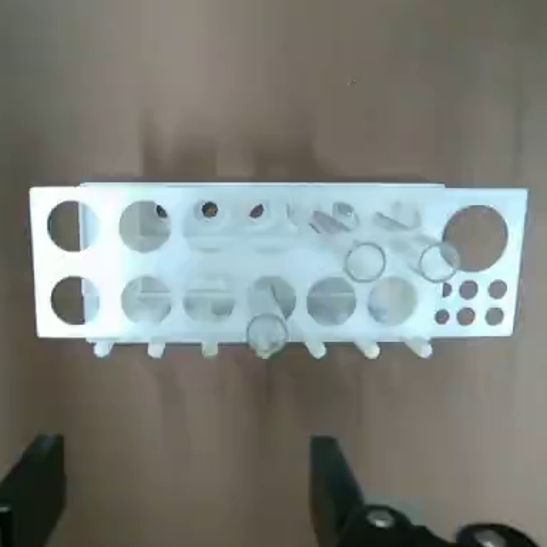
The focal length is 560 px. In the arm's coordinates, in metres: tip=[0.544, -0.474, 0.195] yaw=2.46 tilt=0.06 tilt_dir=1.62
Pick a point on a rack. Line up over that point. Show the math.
Rack: at (297, 261)
Where the gripper would land: (196, 348)
Offset right in the picture: about 0.045 m
Offset up in the picture: about 0.041 m
Picture right, in the arm's axes = (cos(yaw), sin(yaw)) = (cos(2.46), sin(2.46)) = (-0.777, 0.630)
Picture up, in the arm's axes = (-sin(yaw), cos(yaw)) = (-0.630, -0.777)
Move = offset right * picture right + offset up * picture up = 0.045 * (-0.777, 0.630) + 0.041 * (-0.630, -0.777) = (-0.061, -0.004) m
New position = tip + move = (0.544, -0.474) + (-0.061, -0.004) = (0.483, -0.478) m
Length of the move = sqrt((-0.061)^2 + (-0.004)^2) = 0.061 m
Already lined up (within 0.02 m)? 0.061 >= 0.02, so no
